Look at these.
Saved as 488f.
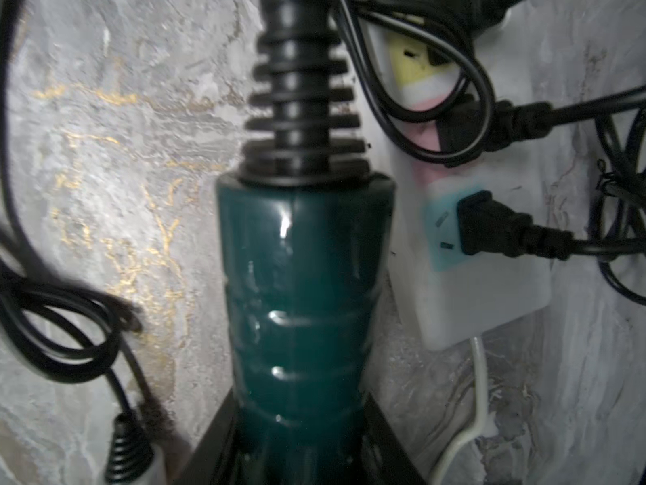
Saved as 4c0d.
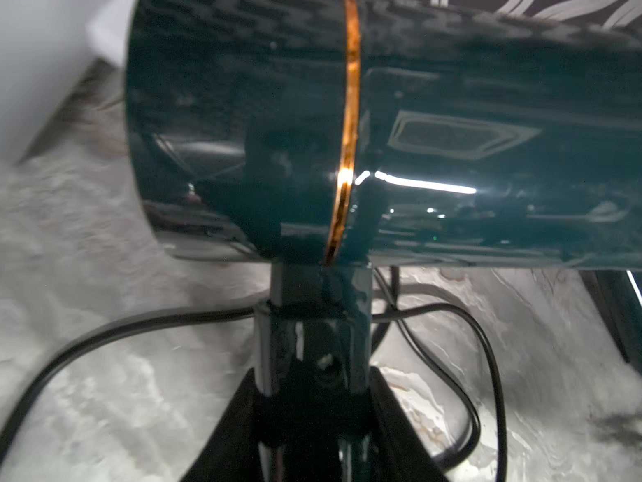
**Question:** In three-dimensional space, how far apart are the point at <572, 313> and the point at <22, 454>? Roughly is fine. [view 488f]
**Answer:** Around 37 cm.

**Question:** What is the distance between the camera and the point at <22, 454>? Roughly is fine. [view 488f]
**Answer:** Roughly 14 cm from the viewpoint.

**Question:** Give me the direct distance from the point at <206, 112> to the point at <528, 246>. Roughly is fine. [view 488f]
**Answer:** Straight line: 16 cm.

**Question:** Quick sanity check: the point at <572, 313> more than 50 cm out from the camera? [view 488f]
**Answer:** No.

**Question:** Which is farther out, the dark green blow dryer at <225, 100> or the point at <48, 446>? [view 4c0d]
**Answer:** The point at <48, 446>, it's more distant.

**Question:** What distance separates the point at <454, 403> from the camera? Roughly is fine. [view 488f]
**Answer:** It's 21 cm away.

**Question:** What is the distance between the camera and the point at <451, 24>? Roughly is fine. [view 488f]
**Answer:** Roughly 11 cm.

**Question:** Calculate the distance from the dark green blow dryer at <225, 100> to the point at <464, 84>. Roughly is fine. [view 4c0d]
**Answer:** 5 cm or so.

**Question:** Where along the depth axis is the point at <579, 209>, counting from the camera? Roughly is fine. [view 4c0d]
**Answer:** It's about 7 cm away.

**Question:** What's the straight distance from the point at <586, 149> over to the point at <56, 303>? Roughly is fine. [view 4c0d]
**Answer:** Approximately 19 cm.

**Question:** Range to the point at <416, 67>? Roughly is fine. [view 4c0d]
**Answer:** The camera is 6 cm from the point at <416, 67>.

